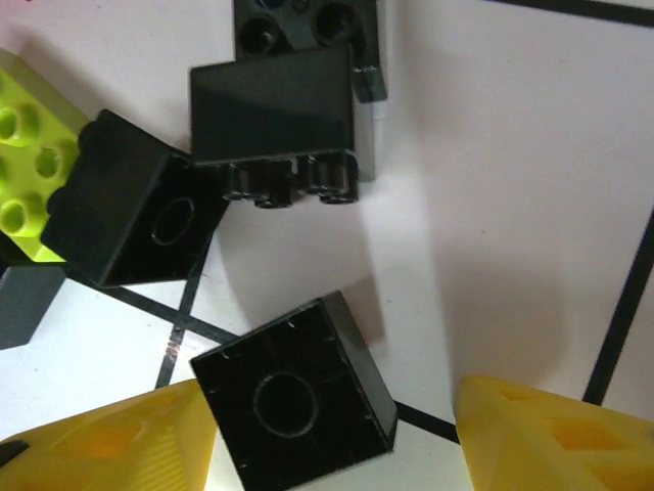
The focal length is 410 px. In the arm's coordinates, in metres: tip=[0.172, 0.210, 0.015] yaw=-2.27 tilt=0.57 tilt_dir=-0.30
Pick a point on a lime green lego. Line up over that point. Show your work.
Lime green lego: pixel (42, 125)
Where the gripper would land: (335, 399)
Error right in the picture ≈ -0.069 m
Error up in the picture ≈ 0.066 m
Picture right, in the arm's axes = (cos(yaw), sin(yaw)) = (cos(-2.27), sin(-2.27)) = (-0.644, -0.765)
Picture up, in the arm's axes = (-sin(yaw), cos(yaw)) = (0.765, -0.644)
Move = error right * picture right + error up * picture up = -0.069 * (-0.644, -0.765) + 0.066 * (0.765, -0.644) = (0.095, 0.010) m
New position = tip + move = (0.172, 0.210) + (0.095, 0.010) = (0.267, 0.220) m
Distance to move = sqrt(0.095^2 + 0.010^2) = 0.096 m
Lined up to begin with (within 0.02 m)? 0.096 >= 0.02, so no
